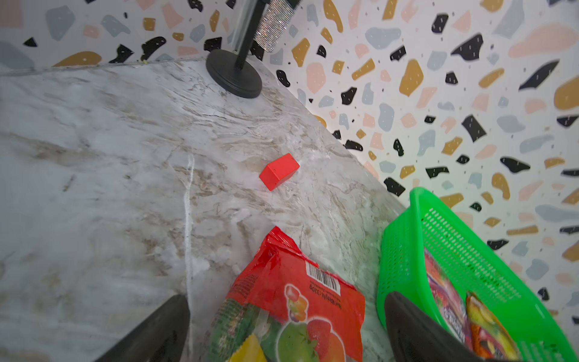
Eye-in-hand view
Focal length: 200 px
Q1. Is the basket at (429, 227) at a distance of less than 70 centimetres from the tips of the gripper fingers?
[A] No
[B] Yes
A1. B

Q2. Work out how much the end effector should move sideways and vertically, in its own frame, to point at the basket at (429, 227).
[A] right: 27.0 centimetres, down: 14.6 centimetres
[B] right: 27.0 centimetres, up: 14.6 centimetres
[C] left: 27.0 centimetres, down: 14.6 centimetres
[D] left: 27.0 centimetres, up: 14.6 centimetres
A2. A

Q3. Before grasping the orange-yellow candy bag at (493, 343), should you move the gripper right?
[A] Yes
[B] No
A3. A

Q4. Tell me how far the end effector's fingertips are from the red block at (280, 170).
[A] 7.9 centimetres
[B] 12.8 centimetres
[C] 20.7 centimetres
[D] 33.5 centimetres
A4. C

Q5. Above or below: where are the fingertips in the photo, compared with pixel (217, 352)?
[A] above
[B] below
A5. A

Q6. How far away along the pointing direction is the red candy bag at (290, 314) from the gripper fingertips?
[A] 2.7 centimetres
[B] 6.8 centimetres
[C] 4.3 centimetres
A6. C

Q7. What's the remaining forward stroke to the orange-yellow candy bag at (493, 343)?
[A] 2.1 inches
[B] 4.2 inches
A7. B

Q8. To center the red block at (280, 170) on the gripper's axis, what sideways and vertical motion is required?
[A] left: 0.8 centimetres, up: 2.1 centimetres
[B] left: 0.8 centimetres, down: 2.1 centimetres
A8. B

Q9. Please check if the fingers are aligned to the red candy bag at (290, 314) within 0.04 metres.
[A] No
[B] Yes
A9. A

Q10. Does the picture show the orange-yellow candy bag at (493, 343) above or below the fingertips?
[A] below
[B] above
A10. A

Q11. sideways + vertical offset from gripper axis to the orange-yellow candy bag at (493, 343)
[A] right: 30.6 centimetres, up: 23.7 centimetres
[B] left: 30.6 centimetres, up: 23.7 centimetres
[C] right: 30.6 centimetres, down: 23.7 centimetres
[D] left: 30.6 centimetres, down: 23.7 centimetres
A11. C

